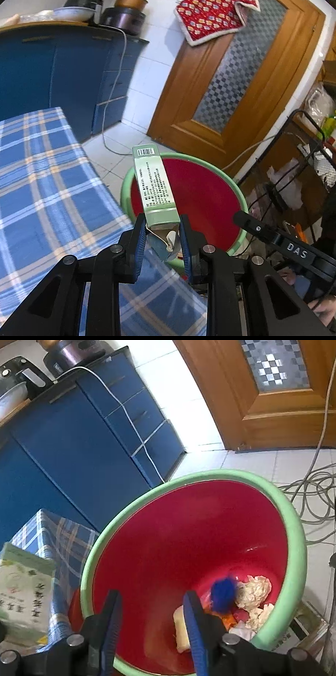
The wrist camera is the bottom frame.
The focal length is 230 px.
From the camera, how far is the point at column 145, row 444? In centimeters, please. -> 118.5 cm
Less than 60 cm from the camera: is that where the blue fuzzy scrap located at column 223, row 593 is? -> yes
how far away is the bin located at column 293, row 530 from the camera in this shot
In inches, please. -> 6.3 in
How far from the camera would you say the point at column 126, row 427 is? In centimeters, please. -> 108.2 cm
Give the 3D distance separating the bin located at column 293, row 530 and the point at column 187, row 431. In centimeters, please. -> 128.0 cm
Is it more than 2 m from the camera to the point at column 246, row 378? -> no
